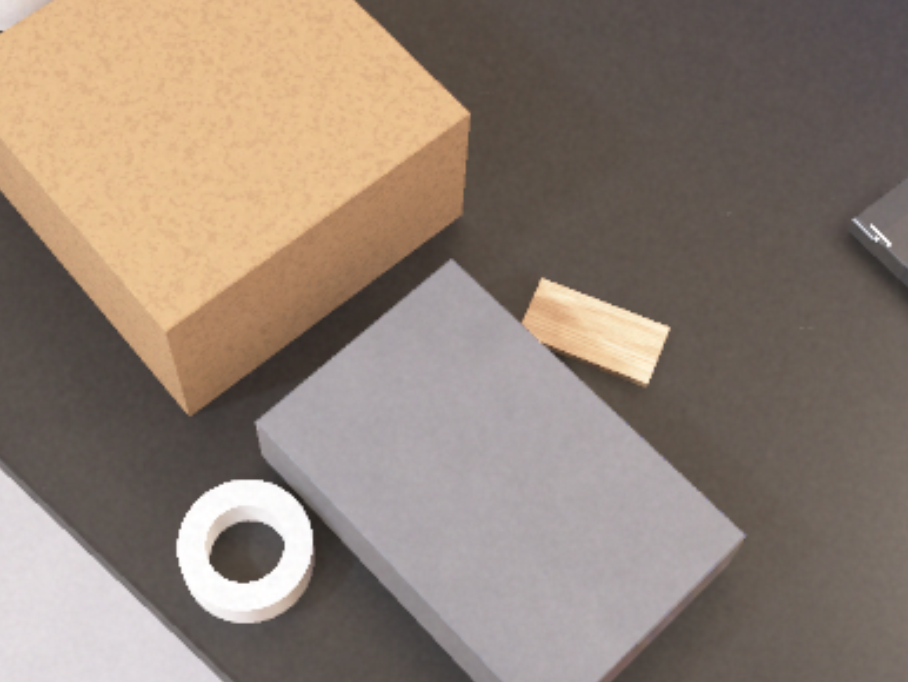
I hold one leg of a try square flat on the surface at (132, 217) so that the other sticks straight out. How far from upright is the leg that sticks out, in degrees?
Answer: 0 degrees
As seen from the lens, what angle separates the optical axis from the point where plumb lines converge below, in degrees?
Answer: 25 degrees
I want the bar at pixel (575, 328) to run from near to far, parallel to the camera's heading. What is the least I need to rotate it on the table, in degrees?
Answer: 72 degrees
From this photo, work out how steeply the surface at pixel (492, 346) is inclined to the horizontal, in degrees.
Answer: 0 degrees
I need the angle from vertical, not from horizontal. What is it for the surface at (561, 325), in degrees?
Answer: 90 degrees
